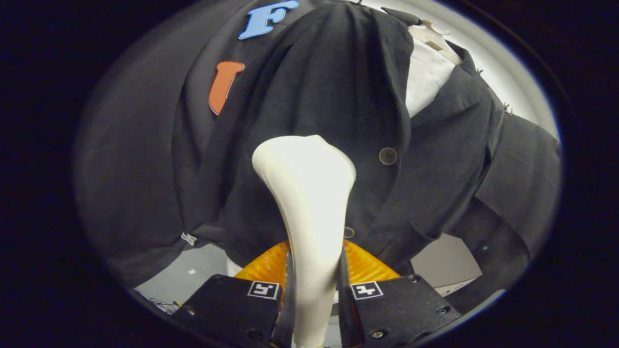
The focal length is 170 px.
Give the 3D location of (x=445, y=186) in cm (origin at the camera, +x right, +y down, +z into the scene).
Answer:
(19.0, 2.0, 17.3)

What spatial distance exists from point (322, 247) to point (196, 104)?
835mm

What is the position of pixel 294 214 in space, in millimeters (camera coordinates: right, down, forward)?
(-12, 35, 122)

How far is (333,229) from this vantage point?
11.8 cm

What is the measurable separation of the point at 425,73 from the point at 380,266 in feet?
0.849

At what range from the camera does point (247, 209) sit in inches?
7.84

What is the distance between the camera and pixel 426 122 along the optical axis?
0.149 metres

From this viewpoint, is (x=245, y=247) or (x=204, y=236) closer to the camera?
(x=245, y=247)

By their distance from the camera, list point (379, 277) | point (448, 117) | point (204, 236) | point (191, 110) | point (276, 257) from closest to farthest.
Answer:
1. point (379, 277)
2. point (276, 257)
3. point (448, 117)
4. point (191, 110)
5. point (204, 236)

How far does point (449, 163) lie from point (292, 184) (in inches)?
8.05

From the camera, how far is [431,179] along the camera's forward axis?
174 millimetres

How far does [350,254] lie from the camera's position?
0.109m

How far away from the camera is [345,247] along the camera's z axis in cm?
12.1

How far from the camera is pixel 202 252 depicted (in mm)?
980

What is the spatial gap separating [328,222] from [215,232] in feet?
4.297

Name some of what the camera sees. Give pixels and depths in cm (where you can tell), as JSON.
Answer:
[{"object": "garment steamer", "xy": [307, 213], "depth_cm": 12.0}, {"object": "white shirt", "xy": [423, 79], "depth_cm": 14.1}, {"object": "dark jacket", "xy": [346, 116]}]

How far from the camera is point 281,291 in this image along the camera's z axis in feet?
0.206

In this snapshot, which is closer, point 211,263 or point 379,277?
point 379,277
